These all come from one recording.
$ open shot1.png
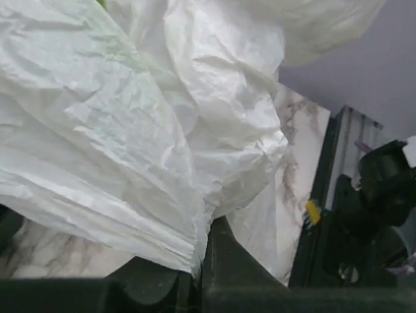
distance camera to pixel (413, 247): 0.61 m
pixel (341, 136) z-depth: 0.75 m
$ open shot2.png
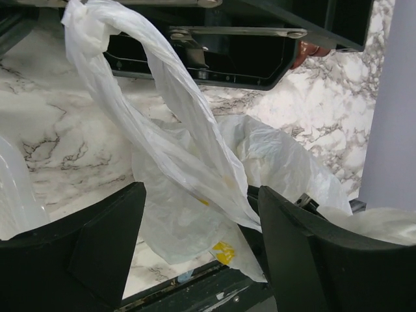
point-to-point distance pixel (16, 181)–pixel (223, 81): 0.17 m
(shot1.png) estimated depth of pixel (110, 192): 0.10 m
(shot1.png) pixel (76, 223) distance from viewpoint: 0.10 m
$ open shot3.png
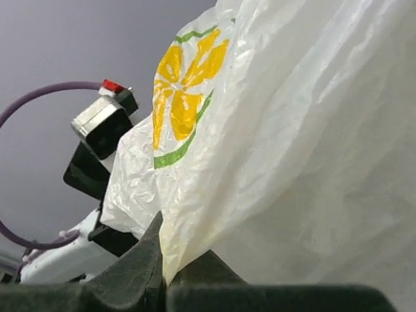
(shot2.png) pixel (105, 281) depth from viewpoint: 0.09 m
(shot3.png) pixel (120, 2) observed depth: 0.68 m
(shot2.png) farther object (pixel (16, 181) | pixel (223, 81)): Pixel (223, 81)
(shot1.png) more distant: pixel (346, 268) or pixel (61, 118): Pixel (346, 268)
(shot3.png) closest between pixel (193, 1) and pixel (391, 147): Pixel (391, 147)
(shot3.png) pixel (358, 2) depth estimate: 0.10 m
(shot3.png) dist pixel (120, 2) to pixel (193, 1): 0.14 m
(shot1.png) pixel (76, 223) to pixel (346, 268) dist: 0.50 m
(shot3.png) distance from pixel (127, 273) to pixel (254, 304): 0.06 m
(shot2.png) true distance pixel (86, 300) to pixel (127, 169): 0.23 m
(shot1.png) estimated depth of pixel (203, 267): 0.09 m
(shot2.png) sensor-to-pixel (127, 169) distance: 0.30 m
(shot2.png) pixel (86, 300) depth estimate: 0.08 m
